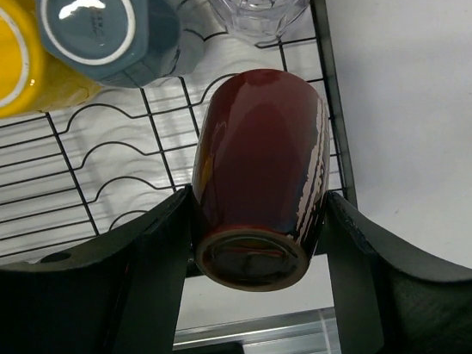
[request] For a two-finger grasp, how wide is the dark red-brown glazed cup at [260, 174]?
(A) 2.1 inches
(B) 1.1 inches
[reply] (A) 2.1 inches
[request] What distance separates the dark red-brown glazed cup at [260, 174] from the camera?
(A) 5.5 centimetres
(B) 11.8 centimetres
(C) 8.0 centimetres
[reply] (B) 11.8 centimetres
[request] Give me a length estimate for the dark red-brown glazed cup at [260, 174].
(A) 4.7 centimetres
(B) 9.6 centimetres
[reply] (B) 9.6 centimetres
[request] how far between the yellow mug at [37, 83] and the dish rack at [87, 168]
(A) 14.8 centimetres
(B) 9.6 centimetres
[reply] (A) 14.8 centimetres
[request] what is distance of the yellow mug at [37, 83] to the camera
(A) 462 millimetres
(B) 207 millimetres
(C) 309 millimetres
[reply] (B) 207 millimetres
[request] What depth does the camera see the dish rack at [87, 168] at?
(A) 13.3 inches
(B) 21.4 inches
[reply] (A) 13.3 inches
